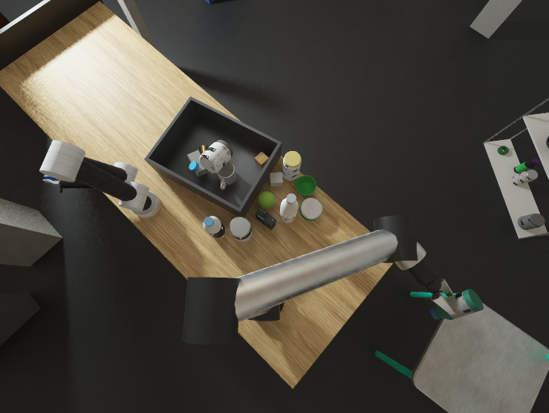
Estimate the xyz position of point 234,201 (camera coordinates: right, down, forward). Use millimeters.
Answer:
(-156, -21, 1138)

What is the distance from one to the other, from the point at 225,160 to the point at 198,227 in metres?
0.28

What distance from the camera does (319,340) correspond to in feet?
3.33

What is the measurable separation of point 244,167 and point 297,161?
246mm

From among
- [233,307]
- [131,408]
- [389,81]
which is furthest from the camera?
[389,81]

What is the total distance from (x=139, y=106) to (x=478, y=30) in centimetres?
243.0

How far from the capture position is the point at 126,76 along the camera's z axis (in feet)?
4.21

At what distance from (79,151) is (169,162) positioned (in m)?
0.42

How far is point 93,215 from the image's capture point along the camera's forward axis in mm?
1779

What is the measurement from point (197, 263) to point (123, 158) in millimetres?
528

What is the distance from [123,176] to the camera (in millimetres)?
996

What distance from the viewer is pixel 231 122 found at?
111.7cm

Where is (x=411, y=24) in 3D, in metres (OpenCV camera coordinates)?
(1.023, -1.359, 2.187)

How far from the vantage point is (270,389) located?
1550 millimetres

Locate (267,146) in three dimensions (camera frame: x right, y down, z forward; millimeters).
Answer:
(-31, -233, 1151)

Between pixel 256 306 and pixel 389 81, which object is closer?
pixel 256 306

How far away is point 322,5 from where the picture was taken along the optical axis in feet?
7.30

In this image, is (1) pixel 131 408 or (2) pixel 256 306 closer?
(2) pixel 256 306

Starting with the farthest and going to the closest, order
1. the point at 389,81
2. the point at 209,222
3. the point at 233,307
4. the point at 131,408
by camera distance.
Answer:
the point at 389,81 → the point at 131,408 → the point at 209,222 → the point at 233,307

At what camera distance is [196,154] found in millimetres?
1108

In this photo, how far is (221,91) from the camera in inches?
79.33

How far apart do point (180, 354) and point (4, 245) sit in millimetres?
1028
